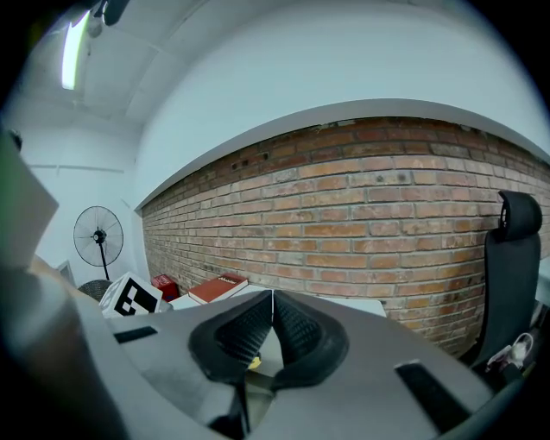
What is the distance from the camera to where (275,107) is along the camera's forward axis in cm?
38.2

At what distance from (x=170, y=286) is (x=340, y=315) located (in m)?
1.478

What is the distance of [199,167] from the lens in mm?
701

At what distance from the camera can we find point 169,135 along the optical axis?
788 millimetres

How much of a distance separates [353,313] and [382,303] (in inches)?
20.81

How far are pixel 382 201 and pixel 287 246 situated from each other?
39.0cm

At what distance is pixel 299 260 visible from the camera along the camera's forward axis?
0.506 metres

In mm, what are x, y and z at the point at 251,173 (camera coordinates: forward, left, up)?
(601, 111, 221)

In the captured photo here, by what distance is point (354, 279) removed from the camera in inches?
16.15

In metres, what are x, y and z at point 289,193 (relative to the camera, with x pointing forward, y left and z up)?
(0.520, -0.059, 0.107)

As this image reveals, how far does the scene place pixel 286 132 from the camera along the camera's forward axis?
469 mm

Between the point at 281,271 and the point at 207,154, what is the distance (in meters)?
0.656

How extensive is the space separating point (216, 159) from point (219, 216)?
1.030 feet

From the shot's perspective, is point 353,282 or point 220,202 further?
point 220,202

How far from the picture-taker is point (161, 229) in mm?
1143

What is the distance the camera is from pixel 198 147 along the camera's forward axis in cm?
58.0

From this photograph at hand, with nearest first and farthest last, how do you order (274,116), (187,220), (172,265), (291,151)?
(274,116), (291,151), (187,220), (172,265)

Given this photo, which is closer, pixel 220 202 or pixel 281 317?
pixel 281 317

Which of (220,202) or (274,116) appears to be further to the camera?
(220,202)

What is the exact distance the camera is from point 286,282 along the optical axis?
53.1 centimetres

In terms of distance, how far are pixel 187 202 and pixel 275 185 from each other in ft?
2.358

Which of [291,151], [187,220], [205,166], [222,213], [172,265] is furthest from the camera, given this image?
[172,265]

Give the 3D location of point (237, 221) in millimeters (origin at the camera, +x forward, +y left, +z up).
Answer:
(643, 187, -6)
